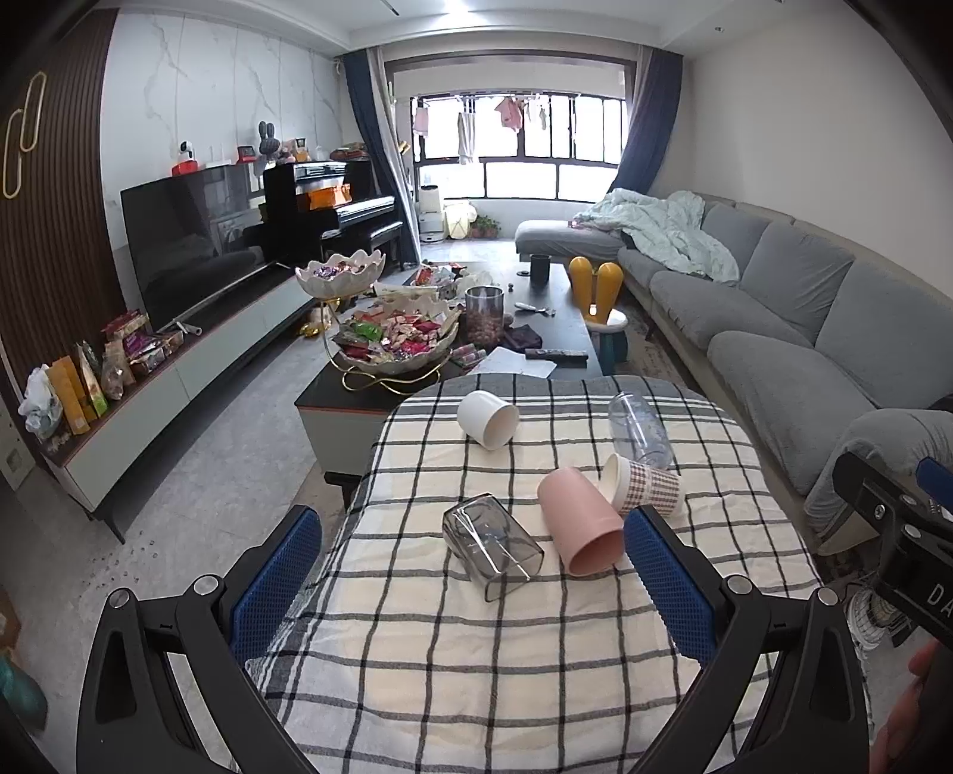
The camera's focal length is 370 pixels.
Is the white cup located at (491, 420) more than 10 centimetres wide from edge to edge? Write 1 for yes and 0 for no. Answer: 0
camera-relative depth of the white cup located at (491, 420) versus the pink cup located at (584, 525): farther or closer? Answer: Farther
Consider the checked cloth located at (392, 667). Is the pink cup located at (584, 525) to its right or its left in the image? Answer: Right
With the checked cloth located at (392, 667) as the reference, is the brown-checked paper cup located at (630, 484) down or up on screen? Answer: Up
